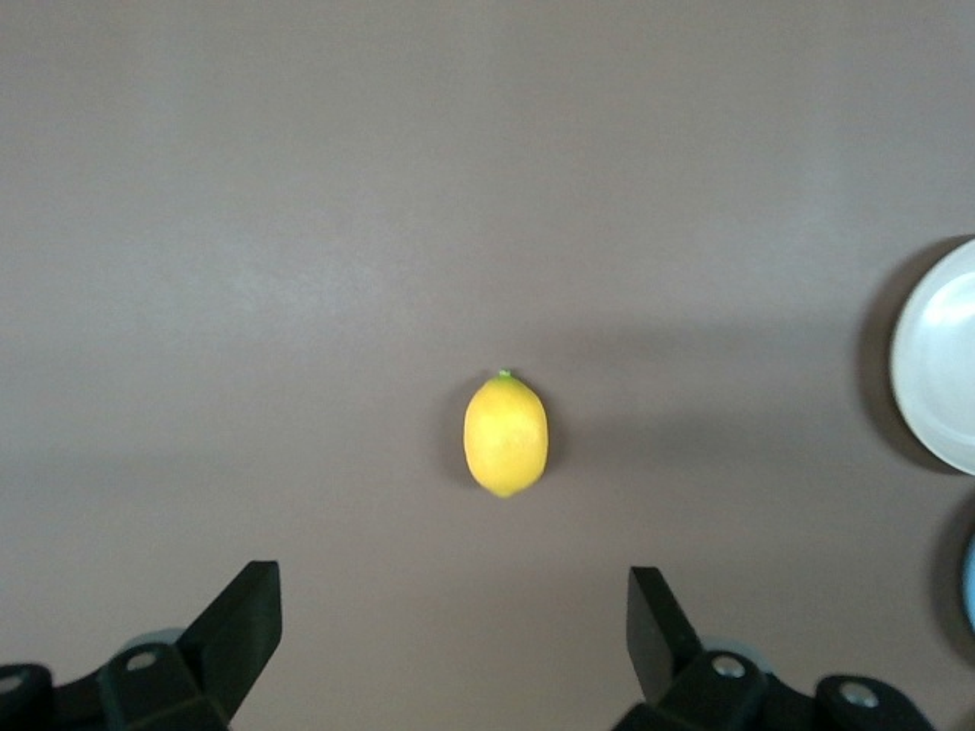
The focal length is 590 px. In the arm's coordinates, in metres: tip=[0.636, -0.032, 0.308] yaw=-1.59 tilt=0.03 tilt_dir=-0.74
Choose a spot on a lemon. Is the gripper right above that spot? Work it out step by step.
Lemon: pixel (506, 427)
Going straight down, the gripper lands at: (471, 434)
Gap right in the picture ≈ 0.026 m
Gap up in the picture ≈ 0.005 m
Picture right, in the arm's axes = (cos(yaw), sin(yaw)) = (cos(-1.59), sin(-1.59)) = (-0.019, -1.000)
Picture up, in the arm's axes = (-sin(yaw), cos(yaw)) = (1.000, -0.019)
Move = gap right × picture right + gap up × picture up = 0.026 × (-0.019, -1.000) + 0.005 × (1.000, -0.019) = (0.005, -0.026) m
Goal = tip + move = (0.636, -0.032) + (0.005, -0.026) = (0.641, -0.058) m
Length of the move = √(0.005² + (-0.026)²) = 0.026 m
Lined up (within 0.02 m)? 0.026 ≥ 0.02, so no
